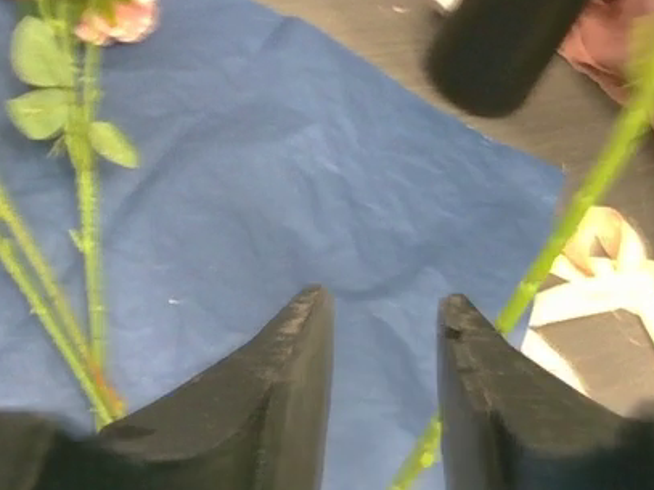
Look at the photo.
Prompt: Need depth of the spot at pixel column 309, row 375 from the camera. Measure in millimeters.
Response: The spot at pixel column 309, row 375 sits about 107 mm away.

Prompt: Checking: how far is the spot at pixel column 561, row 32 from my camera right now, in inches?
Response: Roughly 20.4 in from the viewpoint.

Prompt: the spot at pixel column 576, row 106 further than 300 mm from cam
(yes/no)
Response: Yes.

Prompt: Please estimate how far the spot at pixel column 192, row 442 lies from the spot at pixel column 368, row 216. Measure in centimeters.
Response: It comes to 41.5 cm.

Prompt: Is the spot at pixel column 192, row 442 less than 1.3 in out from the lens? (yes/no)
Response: No.

